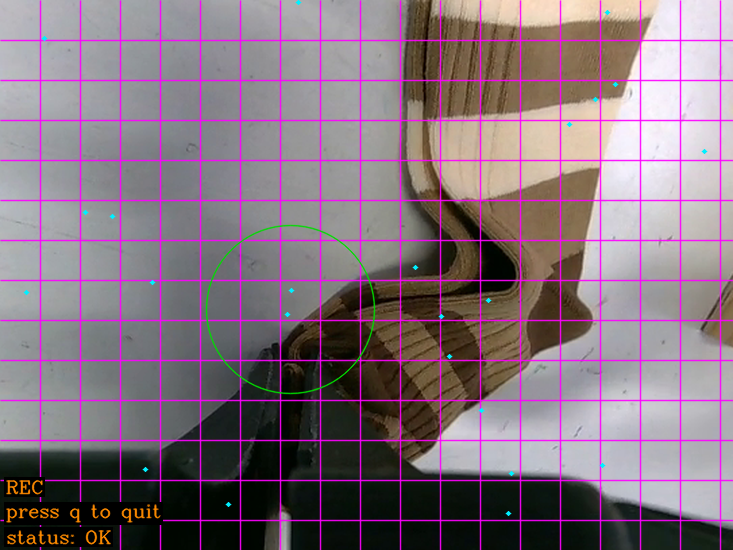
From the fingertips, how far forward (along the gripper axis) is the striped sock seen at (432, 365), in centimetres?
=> 0.7 cm.
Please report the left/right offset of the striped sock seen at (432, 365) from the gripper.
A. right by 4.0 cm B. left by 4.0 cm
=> A
